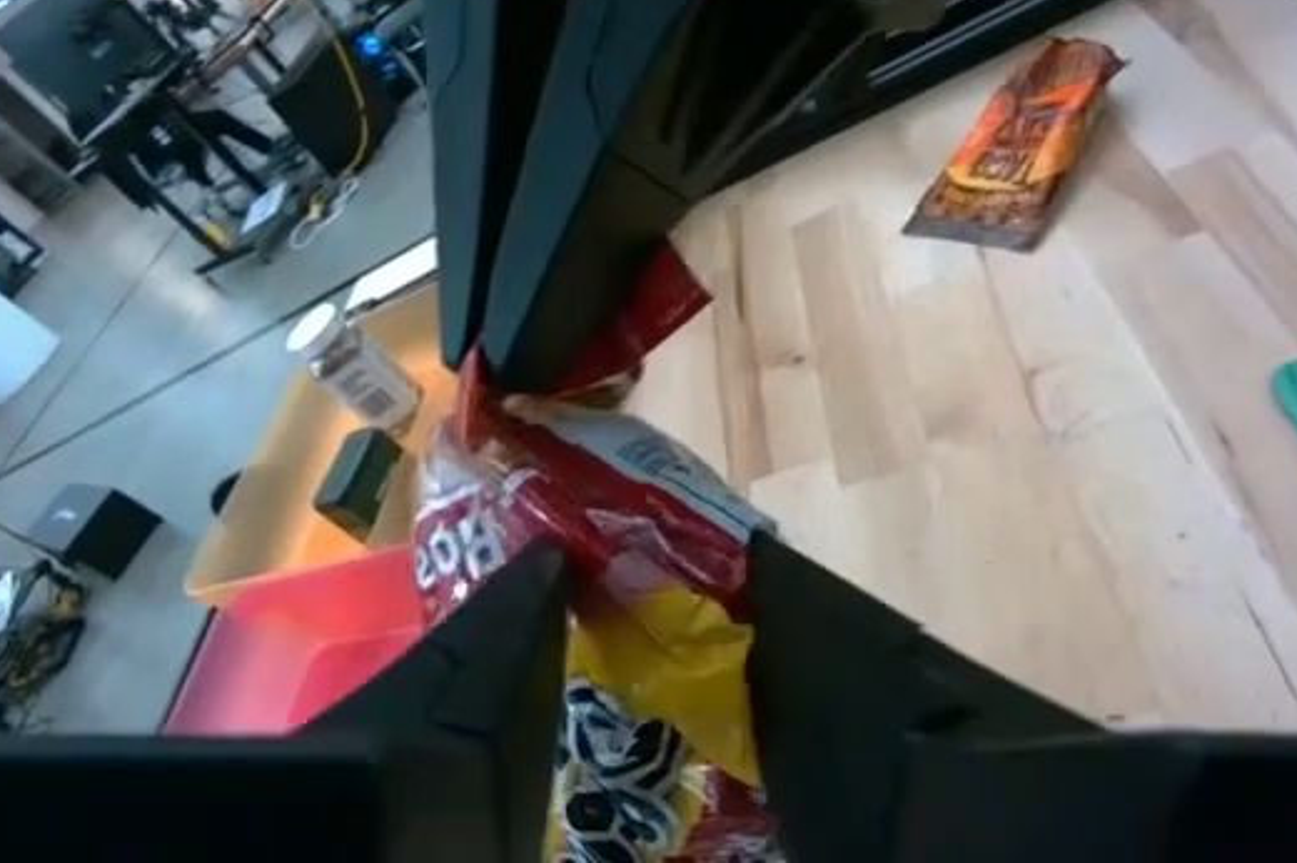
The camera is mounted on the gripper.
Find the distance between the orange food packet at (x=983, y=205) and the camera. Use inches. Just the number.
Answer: 16.8
